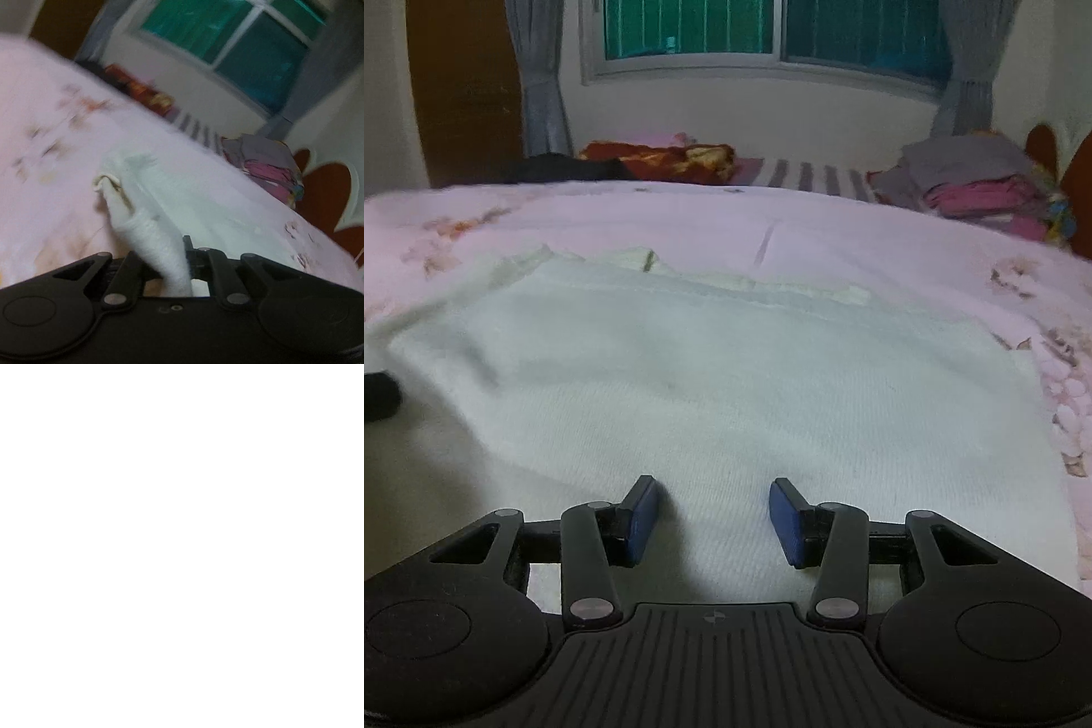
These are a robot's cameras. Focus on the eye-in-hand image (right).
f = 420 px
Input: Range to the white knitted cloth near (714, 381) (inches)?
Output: 7.7
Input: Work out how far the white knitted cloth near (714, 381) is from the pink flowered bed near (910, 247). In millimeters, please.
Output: 256
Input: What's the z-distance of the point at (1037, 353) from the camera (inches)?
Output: 9.6
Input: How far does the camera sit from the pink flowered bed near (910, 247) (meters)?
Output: 0.345
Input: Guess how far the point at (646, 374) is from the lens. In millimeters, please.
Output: 197
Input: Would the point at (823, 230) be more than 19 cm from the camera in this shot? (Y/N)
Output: Y.
